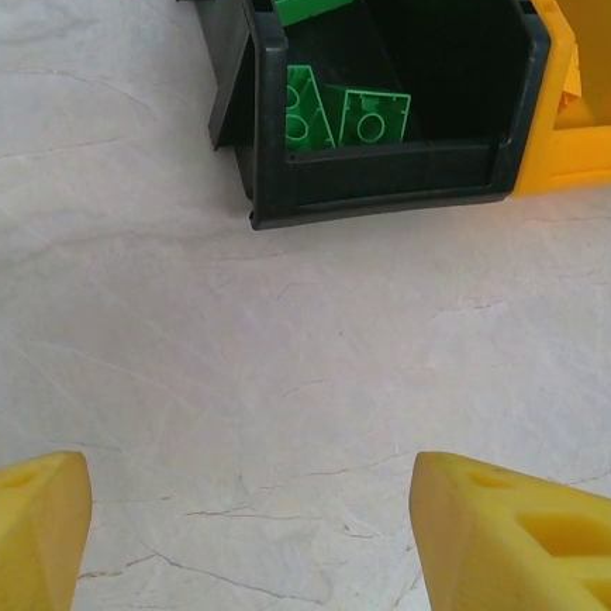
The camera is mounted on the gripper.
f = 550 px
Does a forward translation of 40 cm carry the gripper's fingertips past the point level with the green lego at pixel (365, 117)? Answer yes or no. Yes.
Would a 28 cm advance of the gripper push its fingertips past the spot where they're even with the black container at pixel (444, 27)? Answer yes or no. Yes.
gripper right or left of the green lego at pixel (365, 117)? Left.
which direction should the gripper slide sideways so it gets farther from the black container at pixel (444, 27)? Left.
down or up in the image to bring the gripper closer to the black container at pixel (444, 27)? Up.
